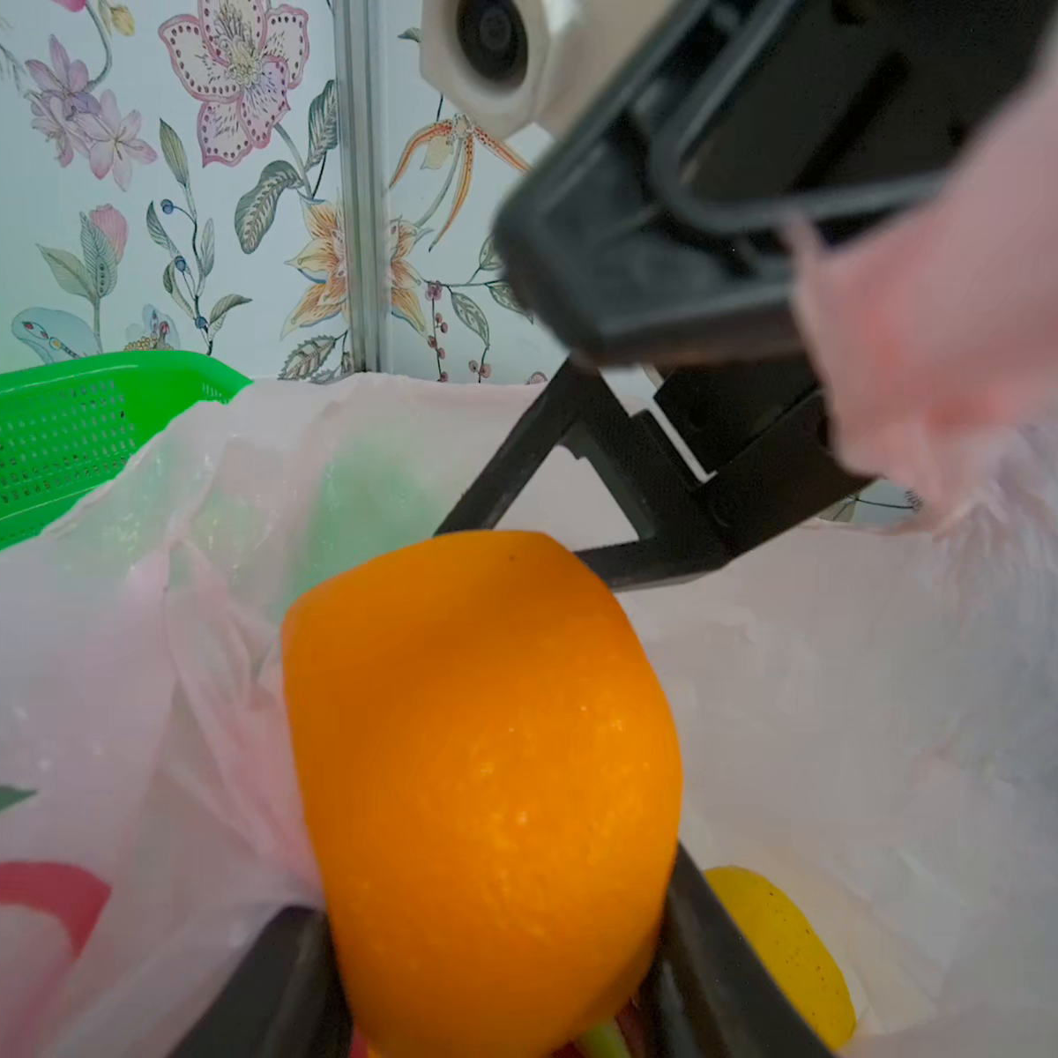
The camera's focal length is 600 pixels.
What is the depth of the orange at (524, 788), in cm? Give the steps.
Actual span ≈ 4.7 cm
Edges: (311, 840), (679, 752)
Span in pixels = √((679 − 311)² + (840 − 752)²) = 378 px
Distance = focal length × actual span ÷ span in pixels = 600 × 4.7 ÷ 378 = 7.5 cm
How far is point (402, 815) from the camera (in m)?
0.067
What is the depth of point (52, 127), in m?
0.460
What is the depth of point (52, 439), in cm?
47.9
